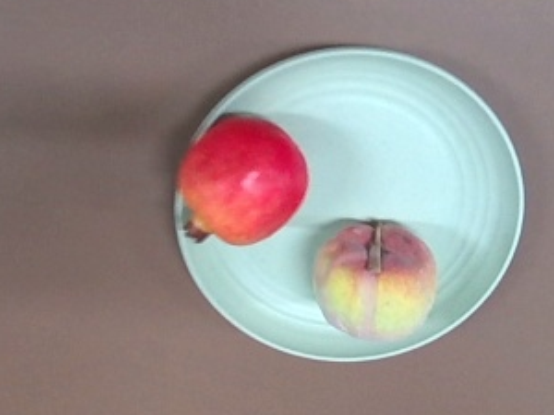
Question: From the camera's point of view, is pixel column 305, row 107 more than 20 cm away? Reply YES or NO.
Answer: YES

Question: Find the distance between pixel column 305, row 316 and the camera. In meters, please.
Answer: 0.523 m or so.

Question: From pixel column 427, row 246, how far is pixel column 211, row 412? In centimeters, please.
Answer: My estimate is 22.5 cm.

